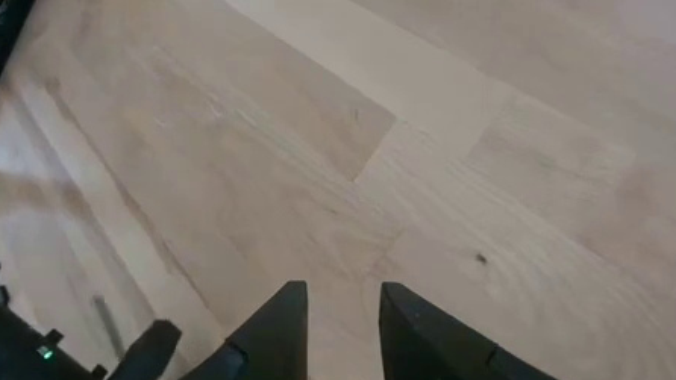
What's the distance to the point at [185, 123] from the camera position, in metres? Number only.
0.409
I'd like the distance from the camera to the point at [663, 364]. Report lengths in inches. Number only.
8.3
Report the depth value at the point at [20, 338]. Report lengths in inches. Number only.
11.4
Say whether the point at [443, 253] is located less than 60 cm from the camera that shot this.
yes
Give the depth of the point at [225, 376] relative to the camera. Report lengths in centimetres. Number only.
6.1
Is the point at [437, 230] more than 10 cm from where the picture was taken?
yes
